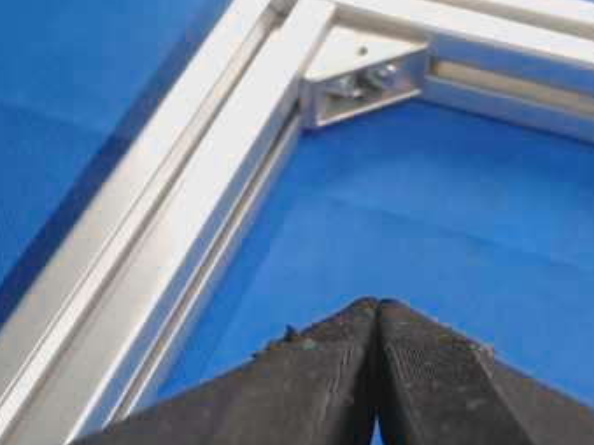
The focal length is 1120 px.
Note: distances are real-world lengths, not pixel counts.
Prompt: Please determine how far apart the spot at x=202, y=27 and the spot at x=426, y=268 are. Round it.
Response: About 5 inches, straight-line.

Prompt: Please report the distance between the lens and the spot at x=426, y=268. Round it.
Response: Estimated at 11 inches.

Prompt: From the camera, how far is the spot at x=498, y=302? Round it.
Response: 11 inches or so.

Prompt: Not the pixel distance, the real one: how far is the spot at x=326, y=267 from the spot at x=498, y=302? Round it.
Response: They're about 2 inches apart.

